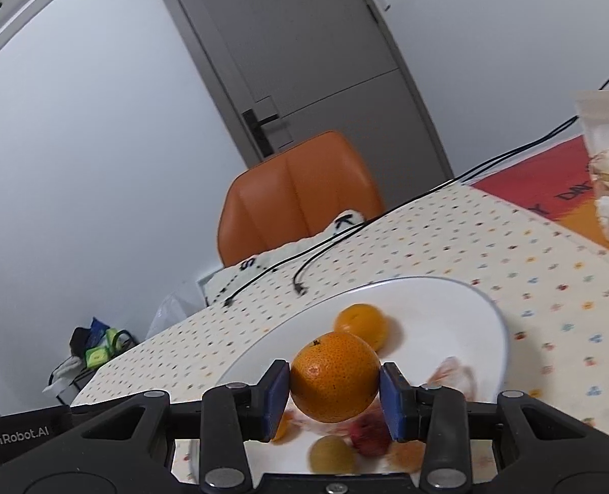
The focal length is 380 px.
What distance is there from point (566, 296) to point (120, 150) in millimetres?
1872

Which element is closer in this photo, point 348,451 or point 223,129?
point 348,451

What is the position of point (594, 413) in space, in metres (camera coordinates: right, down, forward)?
(0.139, 0.078, 0.130)

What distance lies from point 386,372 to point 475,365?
93 millimetres

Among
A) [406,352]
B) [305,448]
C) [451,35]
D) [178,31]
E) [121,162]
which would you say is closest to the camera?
[305,448]

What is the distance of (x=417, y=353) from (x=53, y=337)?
2329 mm

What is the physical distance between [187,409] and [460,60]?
1386mm

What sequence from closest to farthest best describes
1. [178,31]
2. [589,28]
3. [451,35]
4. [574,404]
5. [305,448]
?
[574,404], [305,448], [589,28], [451,35], [178,31]

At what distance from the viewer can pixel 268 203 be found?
101.1cm

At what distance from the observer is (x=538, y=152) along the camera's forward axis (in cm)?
50.7

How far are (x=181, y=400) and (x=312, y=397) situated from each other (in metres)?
0.28

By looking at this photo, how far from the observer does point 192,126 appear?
65.18 inches

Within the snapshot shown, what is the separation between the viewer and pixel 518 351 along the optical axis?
199mm

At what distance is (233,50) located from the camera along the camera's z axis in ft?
5.13

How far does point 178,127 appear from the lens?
165.1 cm

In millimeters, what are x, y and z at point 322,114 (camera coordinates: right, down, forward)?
(74, -608, 1666)

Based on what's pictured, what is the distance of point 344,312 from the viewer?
27.1 cm

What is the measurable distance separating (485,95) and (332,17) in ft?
2.82

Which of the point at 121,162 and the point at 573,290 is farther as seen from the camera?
the point at 121,162

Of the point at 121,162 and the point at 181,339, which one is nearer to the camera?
the point at 181,339

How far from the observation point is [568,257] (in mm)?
243

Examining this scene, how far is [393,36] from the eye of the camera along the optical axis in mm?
1555

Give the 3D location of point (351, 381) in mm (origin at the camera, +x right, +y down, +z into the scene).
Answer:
(16, 46, 123)
